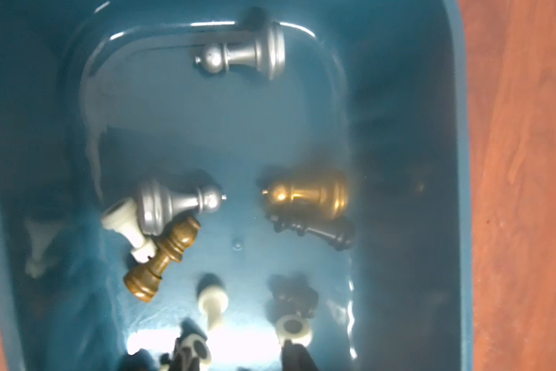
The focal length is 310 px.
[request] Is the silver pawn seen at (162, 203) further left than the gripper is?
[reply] Yep
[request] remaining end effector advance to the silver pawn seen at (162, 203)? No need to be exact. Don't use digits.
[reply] Sixty millimetres
